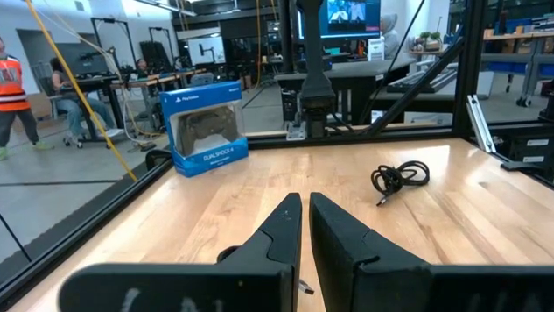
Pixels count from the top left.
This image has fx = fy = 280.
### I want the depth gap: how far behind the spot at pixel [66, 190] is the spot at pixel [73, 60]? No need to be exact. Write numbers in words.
one hundred nine centimetres

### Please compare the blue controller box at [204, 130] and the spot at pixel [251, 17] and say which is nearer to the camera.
the blue controller box at [204, 130]

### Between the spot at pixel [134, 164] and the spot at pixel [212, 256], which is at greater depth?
the spot at pixel [134, 164]

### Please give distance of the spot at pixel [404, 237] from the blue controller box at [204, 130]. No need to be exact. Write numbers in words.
forty-six centimetres

